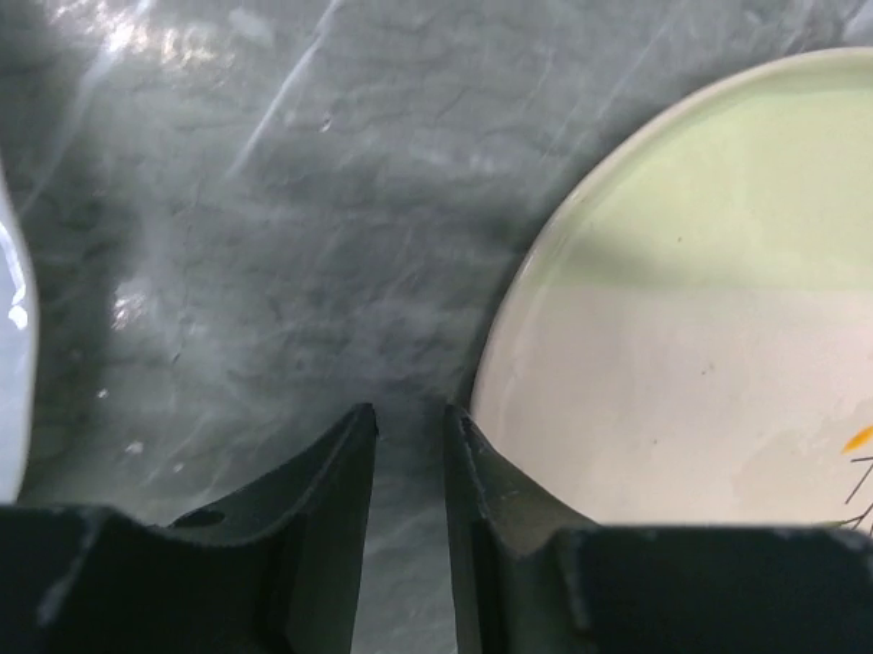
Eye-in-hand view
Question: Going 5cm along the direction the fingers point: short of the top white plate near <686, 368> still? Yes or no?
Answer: no

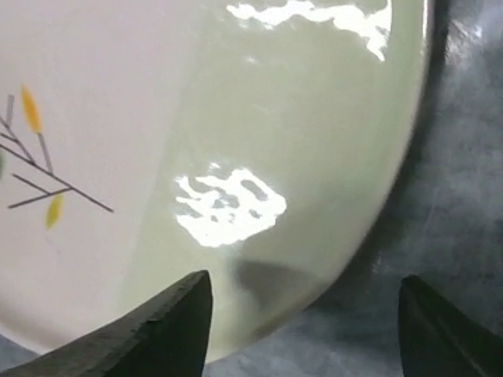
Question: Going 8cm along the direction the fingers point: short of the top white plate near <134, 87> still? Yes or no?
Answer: no

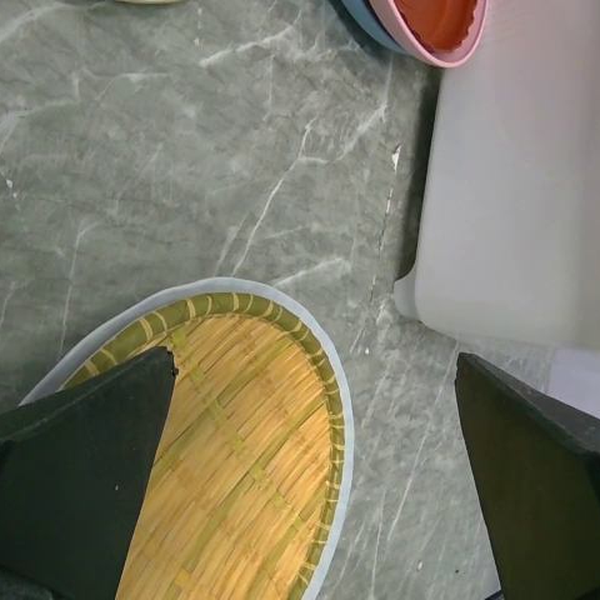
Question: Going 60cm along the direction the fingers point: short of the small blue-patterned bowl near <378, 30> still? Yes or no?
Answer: no

